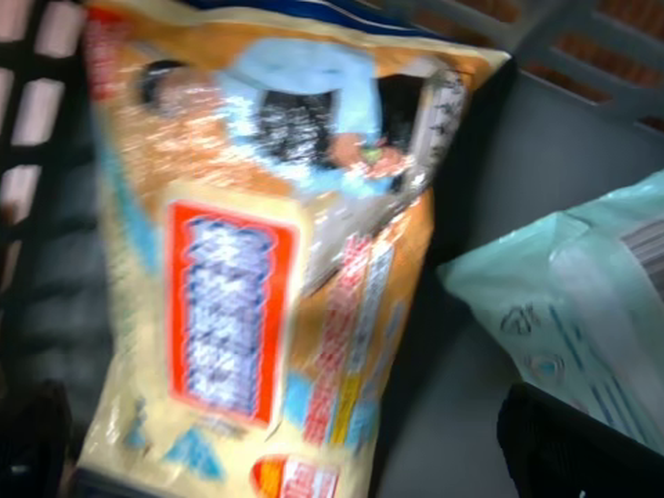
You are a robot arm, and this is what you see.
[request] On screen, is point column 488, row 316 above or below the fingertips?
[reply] Above.
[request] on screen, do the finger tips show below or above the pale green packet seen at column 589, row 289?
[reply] Below.
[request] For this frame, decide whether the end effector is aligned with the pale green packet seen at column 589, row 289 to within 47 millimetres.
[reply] No.
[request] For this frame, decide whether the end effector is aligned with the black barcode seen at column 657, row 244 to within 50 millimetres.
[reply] No.
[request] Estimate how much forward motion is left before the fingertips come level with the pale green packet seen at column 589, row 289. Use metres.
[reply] About 0.052 metres.
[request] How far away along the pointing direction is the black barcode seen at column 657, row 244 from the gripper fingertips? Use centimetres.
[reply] About 5.5 centimetres.
